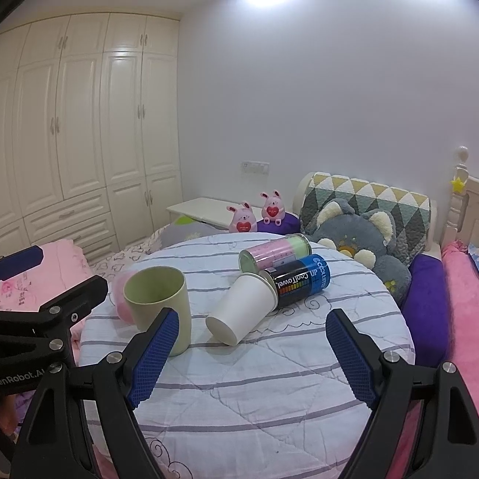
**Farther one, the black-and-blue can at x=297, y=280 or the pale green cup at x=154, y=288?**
The black-and-blue can.

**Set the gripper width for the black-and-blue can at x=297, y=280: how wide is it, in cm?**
6.1 centimetres.

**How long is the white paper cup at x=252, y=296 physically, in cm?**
10.3 centimetres.

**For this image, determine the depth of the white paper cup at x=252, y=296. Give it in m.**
0.295 metres.

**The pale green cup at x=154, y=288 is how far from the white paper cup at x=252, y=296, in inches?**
5.1 inches.

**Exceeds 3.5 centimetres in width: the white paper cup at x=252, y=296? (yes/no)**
Yes.

